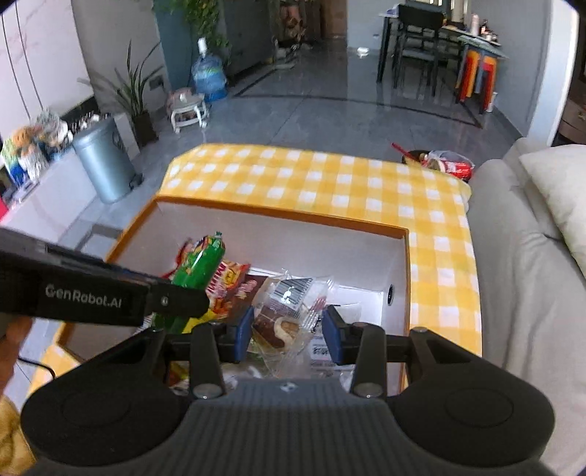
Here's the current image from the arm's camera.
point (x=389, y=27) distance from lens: 191.2 cm
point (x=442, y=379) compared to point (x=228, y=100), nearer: point (x=442, y=379)
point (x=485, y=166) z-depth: 60.8 cm
